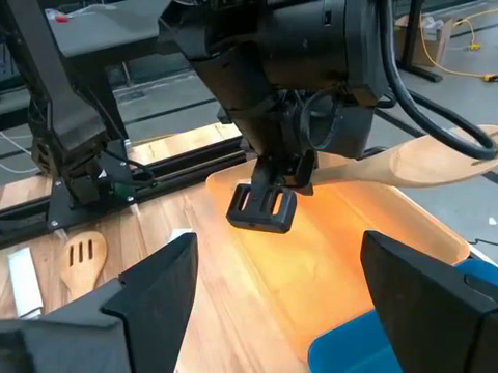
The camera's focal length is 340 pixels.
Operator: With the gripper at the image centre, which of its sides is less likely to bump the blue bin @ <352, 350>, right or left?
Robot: left
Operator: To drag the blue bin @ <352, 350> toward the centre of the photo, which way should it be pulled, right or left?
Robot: left
